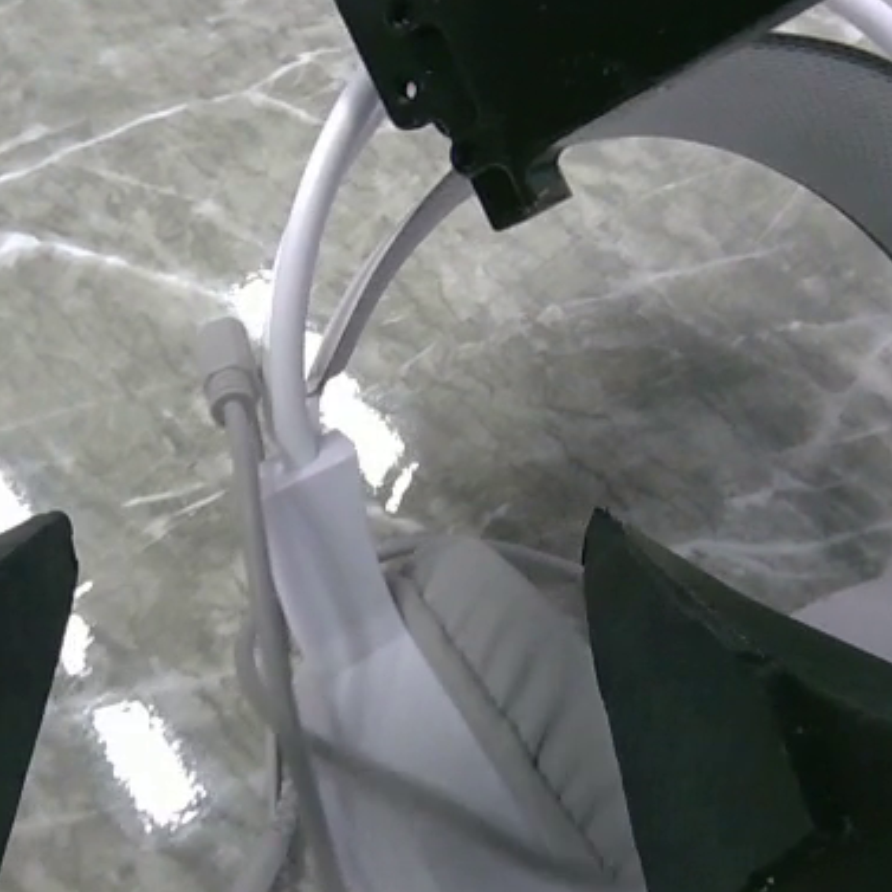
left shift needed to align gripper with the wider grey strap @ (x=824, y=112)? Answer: no
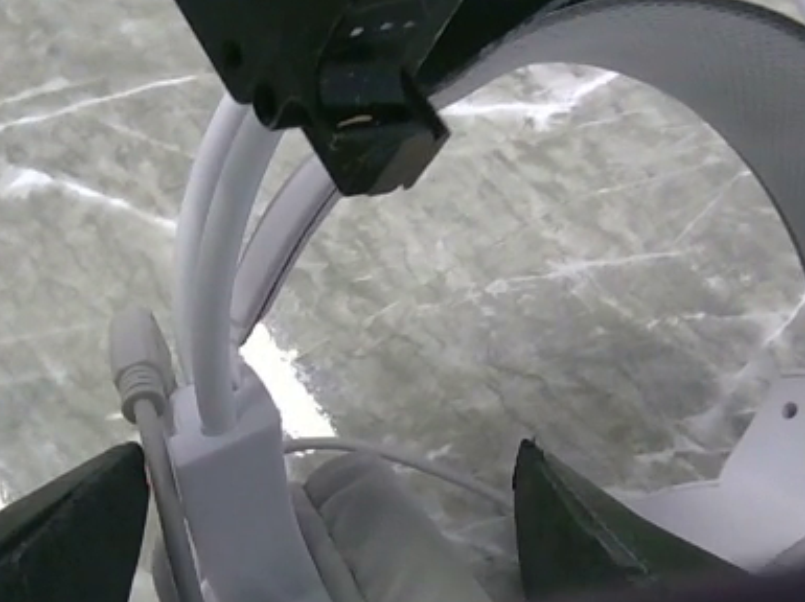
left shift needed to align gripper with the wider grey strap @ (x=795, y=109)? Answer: no
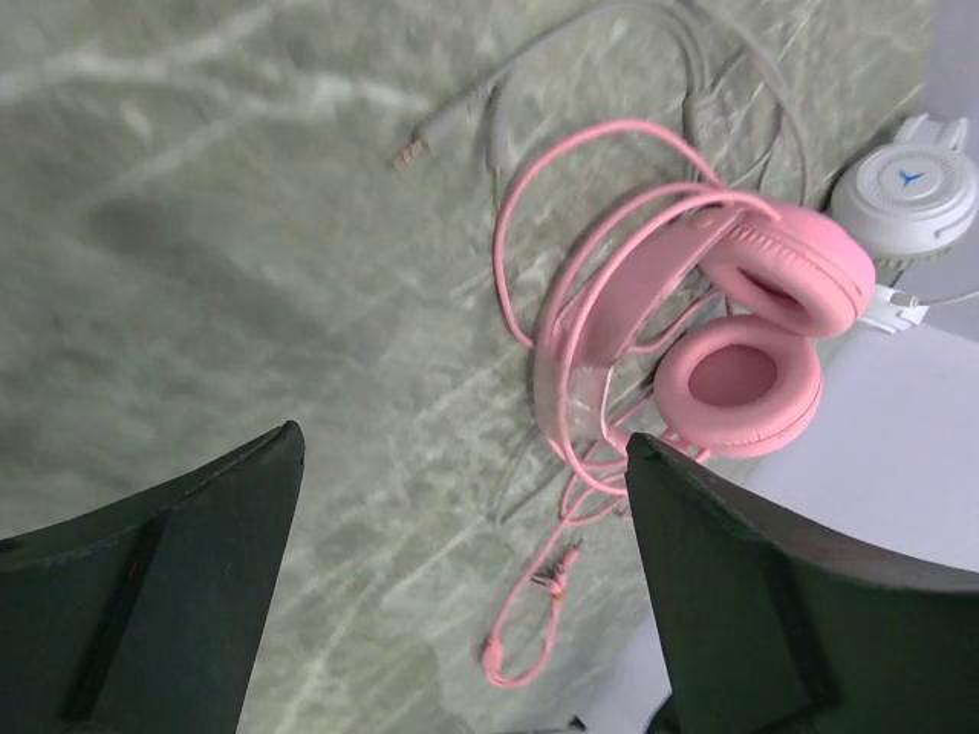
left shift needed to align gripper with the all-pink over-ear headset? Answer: no
